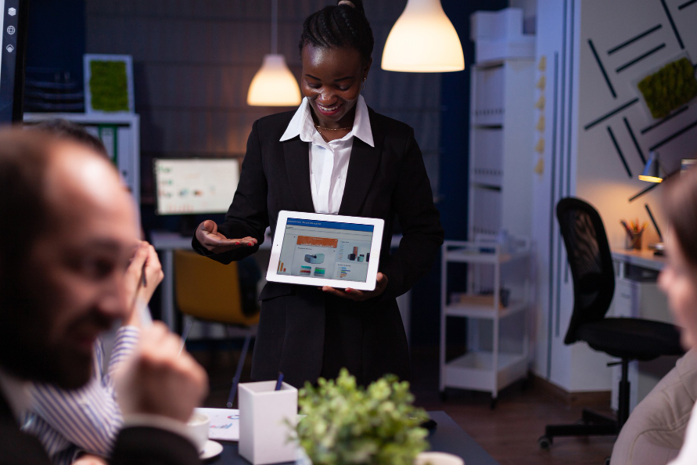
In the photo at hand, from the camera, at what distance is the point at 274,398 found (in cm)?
122

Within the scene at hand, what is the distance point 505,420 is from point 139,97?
312 cm

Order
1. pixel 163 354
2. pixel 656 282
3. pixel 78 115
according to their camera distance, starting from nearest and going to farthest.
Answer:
pixel 163 354 → pixel 656 282 → pixel 78 115

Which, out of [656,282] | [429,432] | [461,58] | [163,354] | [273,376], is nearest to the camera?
[163,354]

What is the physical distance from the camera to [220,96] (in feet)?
16.1

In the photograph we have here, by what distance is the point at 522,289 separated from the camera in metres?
4.52

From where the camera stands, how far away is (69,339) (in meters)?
0.61

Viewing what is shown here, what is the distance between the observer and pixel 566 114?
4.08m

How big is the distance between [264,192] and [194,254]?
231 centimetres

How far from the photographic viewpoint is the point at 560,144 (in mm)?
4143

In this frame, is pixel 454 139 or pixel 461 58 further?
pixel 454 139

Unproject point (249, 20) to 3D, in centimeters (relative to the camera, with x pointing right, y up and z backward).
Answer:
(-68, 145, -487)

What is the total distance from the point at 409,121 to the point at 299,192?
3.48 metres

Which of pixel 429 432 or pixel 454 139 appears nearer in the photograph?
pixel 429 432

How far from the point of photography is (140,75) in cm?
478

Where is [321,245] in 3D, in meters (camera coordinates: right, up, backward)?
(-0.06, -0.03, -1.60)

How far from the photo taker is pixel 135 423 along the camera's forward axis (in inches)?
27.4

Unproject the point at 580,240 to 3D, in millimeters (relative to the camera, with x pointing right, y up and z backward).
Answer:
(1091, -39, -3362)

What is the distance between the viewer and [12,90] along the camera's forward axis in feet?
3.93

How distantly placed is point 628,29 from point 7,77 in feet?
11.9

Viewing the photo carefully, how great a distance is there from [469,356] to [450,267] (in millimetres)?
961

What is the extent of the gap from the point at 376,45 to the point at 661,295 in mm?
2561

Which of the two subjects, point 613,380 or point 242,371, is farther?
point 242,371
